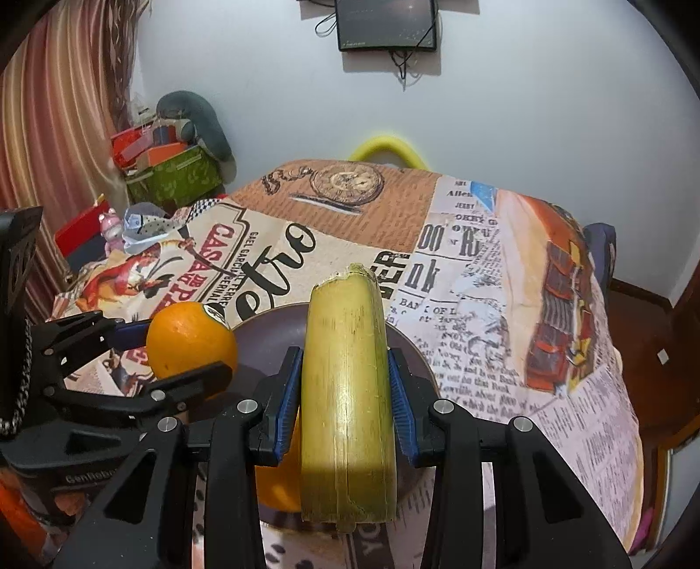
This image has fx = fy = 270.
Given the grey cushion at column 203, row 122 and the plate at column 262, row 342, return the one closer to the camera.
the plate
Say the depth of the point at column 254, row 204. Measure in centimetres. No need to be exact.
43 centimetres
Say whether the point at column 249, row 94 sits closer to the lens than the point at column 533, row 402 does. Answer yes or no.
no
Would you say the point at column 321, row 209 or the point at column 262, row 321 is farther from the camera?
the point at column 321, row 209
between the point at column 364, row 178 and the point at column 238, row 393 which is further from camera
the point at column 364, row 178
